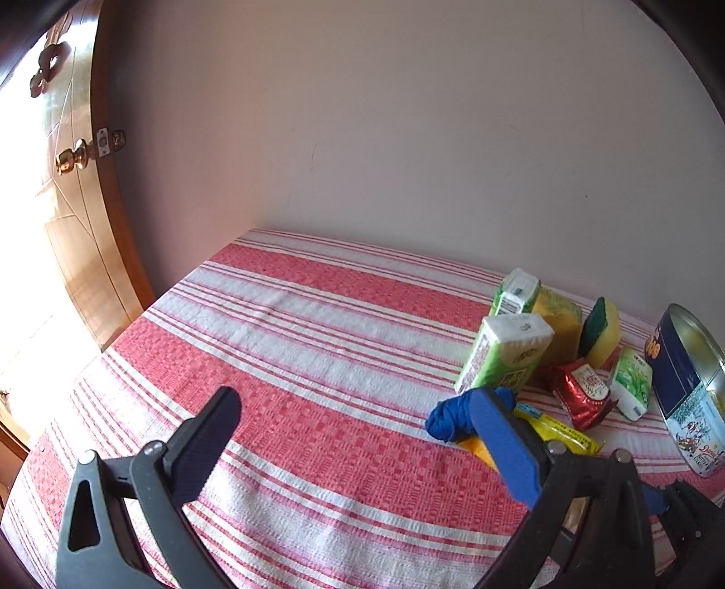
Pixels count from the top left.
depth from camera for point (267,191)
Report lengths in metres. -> Around 0.392 metres.
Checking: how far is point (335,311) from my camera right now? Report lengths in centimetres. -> Around 26.2 centimetres.
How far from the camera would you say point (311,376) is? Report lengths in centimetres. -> Around 20.2 centimetres.
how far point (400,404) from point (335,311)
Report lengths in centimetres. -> Around 11.2 centimetres.
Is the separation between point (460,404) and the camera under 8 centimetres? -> No.
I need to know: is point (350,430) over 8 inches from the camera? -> No.
